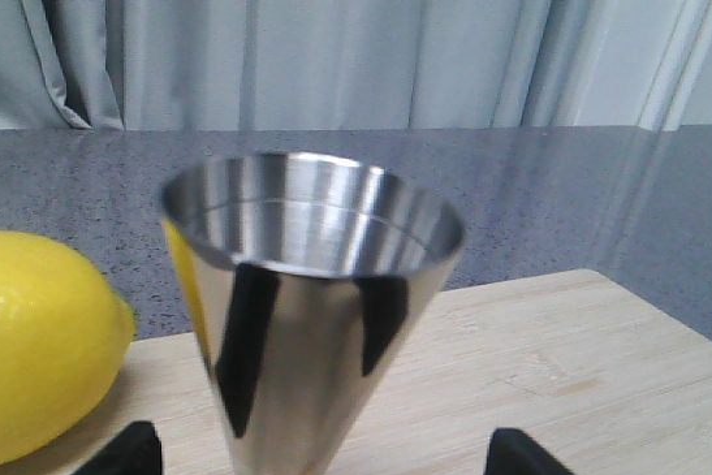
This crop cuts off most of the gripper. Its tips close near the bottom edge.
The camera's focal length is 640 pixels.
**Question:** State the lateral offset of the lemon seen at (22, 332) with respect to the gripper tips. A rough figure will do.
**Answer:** left by 3 inches

